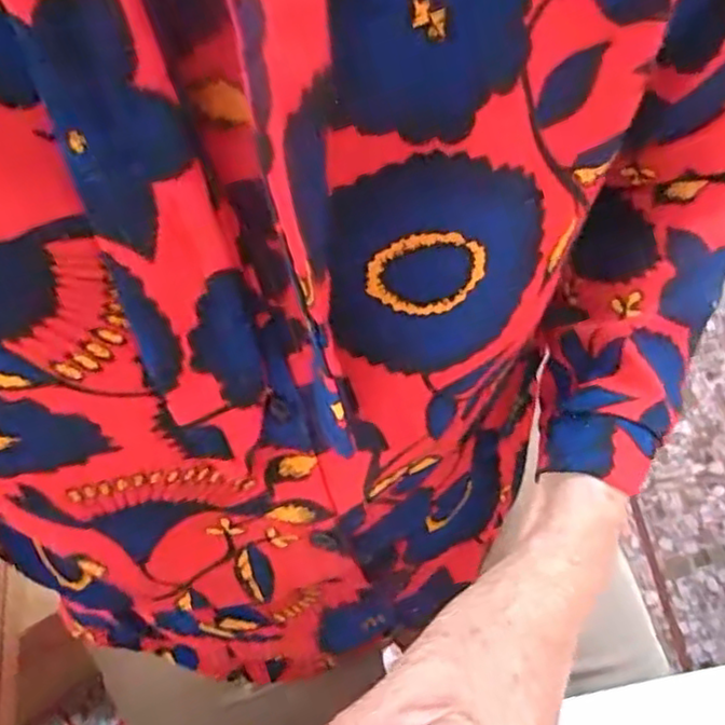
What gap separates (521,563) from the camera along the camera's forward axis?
0.257m

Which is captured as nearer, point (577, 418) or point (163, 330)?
point (163, 330)

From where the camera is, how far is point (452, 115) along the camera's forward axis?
19.5cm

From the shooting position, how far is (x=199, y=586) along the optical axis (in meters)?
0.320

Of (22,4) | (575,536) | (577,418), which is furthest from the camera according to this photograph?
(577,418)

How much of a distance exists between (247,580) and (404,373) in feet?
0.449

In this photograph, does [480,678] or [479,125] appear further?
[480,678]

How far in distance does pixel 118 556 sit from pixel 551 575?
0.173m

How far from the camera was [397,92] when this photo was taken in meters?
0.190

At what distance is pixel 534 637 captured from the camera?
0.784ft

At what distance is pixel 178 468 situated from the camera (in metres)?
0.276

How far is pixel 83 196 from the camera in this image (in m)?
0.196

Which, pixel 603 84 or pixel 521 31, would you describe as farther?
pixel 603 84

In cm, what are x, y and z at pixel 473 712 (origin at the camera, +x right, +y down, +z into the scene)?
(3.8, 11.9, 22.7)

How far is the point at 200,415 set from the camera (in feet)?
0.845

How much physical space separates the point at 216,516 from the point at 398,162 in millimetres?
173

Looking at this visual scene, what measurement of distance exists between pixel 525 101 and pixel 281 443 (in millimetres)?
153

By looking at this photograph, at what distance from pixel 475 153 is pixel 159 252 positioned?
9.1 cm

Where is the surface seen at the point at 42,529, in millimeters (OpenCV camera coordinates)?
(-118, 64, 277)

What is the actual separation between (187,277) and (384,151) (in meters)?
0.067

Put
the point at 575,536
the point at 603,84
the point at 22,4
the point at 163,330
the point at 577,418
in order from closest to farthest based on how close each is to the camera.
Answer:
1. the point at 22,4
2. the point at 603,84
3. the point at 163,330
4. the point at 575,536
5. the point at 577,418

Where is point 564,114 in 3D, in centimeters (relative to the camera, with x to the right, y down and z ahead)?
(5.8, -6.8, 21.0)

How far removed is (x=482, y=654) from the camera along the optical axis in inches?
9.27
